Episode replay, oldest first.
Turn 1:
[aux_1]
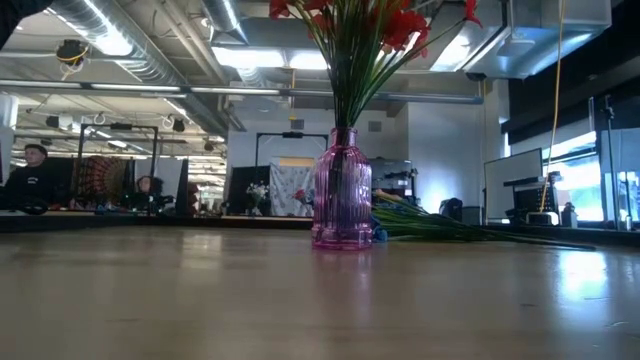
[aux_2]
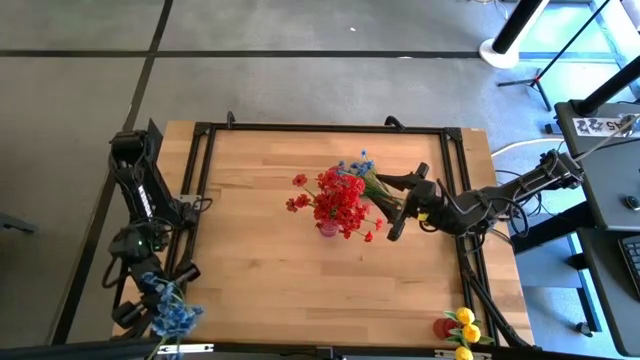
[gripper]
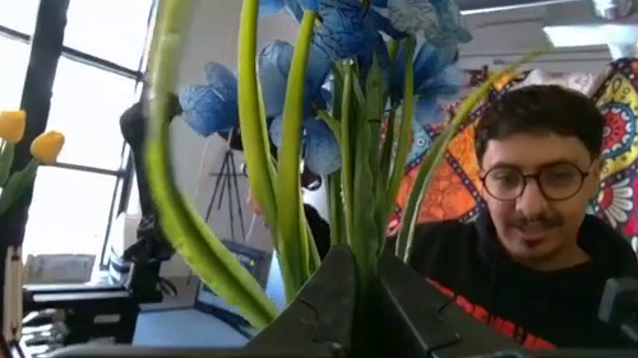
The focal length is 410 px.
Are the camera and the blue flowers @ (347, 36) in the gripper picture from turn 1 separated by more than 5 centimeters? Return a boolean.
True
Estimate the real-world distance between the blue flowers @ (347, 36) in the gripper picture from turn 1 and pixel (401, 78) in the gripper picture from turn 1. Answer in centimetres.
About 1.9 centimeters.
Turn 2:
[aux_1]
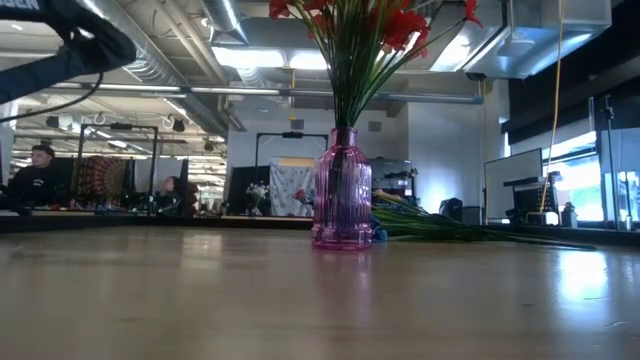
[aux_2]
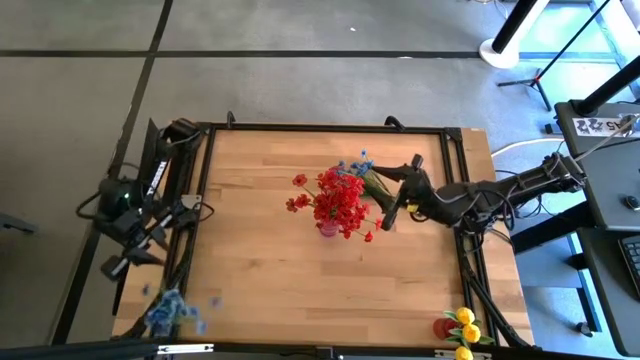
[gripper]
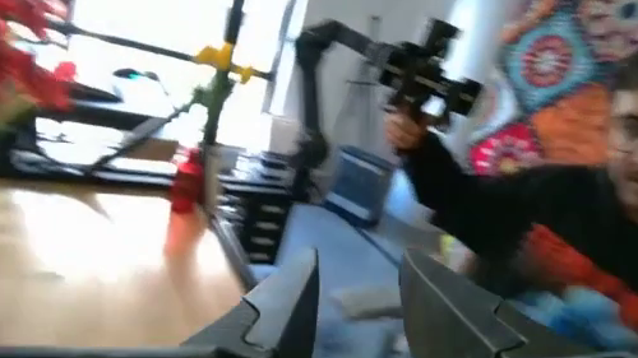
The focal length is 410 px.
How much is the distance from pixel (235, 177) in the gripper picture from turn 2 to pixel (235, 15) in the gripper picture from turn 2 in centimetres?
About 36.9 centimeters.
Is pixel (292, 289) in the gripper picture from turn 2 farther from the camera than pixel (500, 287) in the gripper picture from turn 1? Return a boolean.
False
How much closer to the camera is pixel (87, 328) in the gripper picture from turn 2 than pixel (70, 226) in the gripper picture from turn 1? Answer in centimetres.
247.5 centimeters.
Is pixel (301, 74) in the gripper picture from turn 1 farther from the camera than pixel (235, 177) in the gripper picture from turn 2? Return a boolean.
False
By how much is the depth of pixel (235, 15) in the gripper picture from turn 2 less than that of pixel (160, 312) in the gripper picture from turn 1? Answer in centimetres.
221.9 centimeters.
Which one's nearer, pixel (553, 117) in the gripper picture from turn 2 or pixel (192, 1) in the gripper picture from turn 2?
Pixel (553, 117) in the gripper picture from turn 2.
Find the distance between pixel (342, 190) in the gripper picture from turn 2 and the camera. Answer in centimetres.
About 354.7 centimeters.
